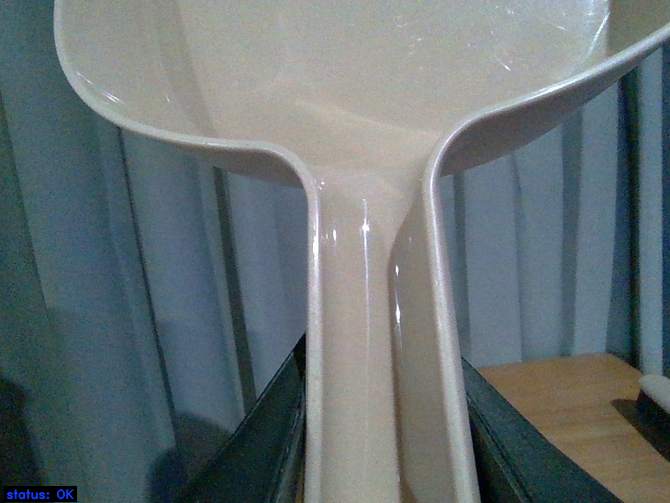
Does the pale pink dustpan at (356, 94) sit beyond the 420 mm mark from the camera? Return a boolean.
False
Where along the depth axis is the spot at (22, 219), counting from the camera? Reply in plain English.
Maybe 595 mm.
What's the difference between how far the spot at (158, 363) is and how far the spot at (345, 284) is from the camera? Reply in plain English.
Close to 600 mm.
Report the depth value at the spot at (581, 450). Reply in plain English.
Close to 519 mm.
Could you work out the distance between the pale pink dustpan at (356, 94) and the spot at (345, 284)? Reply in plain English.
My estimate is 110 mm.
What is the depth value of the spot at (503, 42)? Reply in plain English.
166 mm.
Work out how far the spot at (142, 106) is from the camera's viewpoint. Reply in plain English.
Somewhere near 164 mm.
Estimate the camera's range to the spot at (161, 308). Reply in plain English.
Somewhere near 648 mm.
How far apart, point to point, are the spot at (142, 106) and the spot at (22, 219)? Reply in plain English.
About 569 mm.
